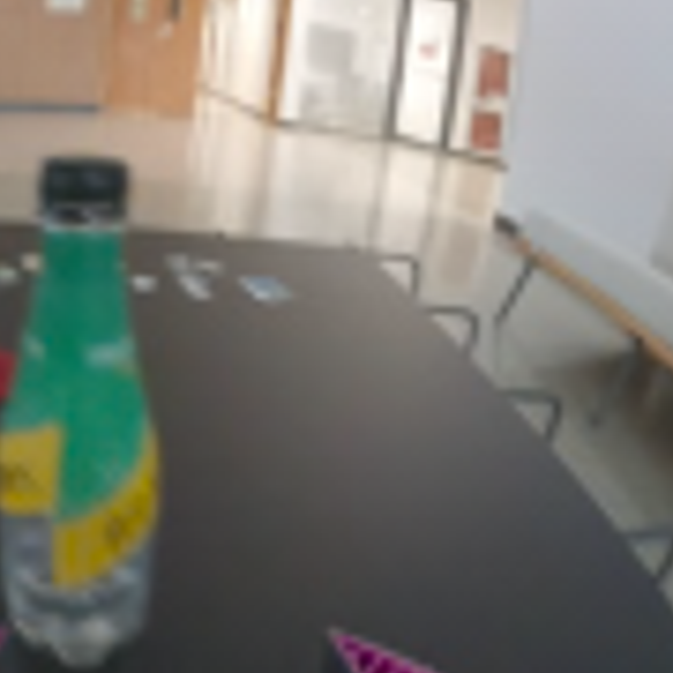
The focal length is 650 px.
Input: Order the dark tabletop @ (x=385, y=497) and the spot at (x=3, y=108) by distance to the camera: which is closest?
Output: The dark tabletop @ (x=385, y=497), by the look of it.
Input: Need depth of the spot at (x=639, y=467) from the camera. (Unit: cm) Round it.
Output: That's 145 cm.
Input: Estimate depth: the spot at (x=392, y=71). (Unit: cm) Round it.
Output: It's about 690 cm away.
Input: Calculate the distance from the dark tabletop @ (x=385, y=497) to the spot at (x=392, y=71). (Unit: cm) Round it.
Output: Approximately 719 cm.
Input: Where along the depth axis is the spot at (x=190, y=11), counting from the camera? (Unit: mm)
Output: Close to 6467 mm.
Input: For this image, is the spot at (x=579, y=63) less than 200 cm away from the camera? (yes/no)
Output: No
